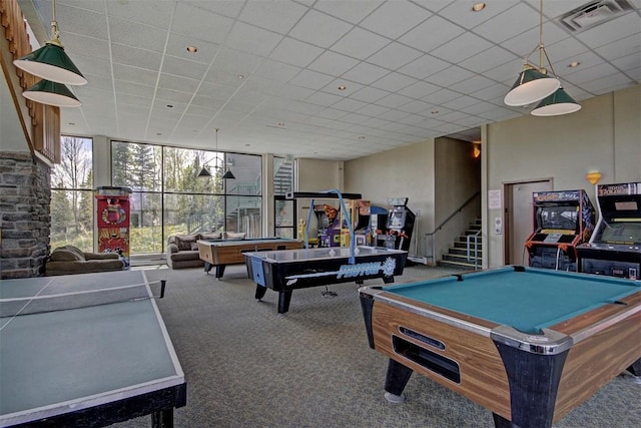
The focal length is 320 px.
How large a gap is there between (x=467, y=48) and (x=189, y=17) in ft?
10.5

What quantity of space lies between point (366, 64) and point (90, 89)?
436 cm

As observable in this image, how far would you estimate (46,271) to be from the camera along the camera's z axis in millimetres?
4520

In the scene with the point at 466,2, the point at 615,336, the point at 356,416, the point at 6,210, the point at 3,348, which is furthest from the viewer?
the point at 6,210

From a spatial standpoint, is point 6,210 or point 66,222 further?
point 66,222

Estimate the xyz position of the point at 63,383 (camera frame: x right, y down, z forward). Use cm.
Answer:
(-86, 57, 106)

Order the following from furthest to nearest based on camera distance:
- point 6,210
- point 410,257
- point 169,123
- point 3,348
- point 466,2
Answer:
point 410,257, point 169,123, point 6,210, point 466,2, point 3,348

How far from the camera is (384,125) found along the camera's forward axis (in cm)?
718

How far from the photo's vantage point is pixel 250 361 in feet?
9.56

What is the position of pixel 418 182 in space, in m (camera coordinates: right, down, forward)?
(2.72, -0.87, 8.81)

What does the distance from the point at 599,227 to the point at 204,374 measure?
5.47m

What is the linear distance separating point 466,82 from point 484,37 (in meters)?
1.30

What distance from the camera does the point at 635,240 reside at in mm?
4160

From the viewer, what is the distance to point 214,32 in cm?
353

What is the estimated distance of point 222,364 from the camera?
2.86 metres

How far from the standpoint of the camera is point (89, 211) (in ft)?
26.8

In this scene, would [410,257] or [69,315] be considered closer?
[69,315]

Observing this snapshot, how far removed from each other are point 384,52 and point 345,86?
1.14 meters

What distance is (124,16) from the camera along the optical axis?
10.6ft

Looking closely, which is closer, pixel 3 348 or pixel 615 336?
pixel 3 348

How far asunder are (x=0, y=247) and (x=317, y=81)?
4743mm

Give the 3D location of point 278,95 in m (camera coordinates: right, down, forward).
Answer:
(-0.71, -2.02, 5.41)

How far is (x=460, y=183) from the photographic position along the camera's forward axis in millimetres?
8938
